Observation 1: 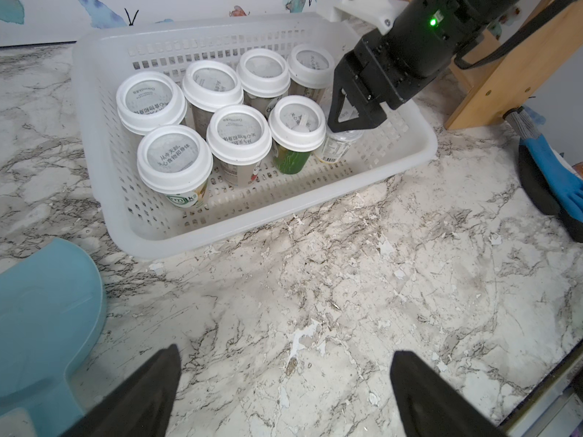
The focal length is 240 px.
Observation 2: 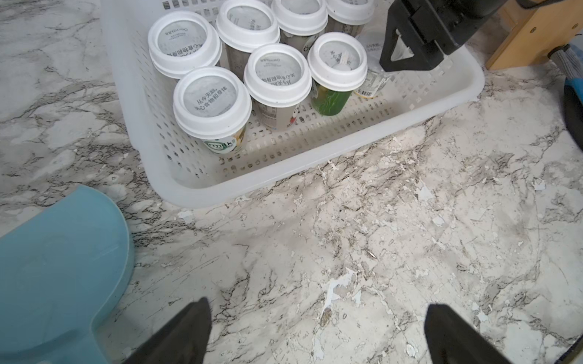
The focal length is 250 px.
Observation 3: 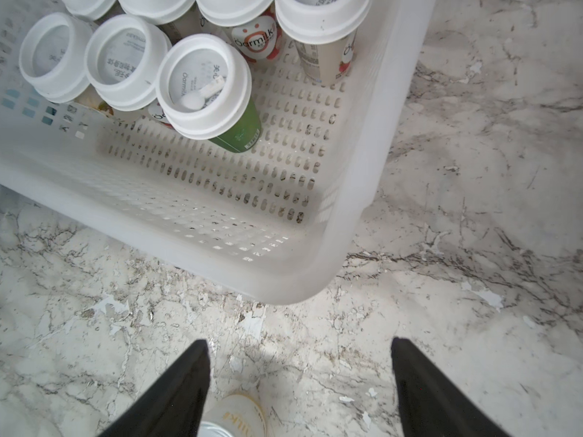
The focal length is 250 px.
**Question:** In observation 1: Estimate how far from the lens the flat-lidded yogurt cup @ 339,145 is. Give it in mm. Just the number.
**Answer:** 328

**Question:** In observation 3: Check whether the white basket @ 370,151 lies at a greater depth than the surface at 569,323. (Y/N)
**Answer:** N.

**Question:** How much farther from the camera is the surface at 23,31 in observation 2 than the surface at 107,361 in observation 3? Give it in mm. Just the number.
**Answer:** 105

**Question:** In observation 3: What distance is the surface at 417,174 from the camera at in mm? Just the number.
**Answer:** 220

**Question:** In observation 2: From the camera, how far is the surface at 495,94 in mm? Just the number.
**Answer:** 393

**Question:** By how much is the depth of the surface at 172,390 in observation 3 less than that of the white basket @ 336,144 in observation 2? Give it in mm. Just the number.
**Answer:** 137

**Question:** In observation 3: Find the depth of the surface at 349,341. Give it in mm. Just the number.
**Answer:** 214

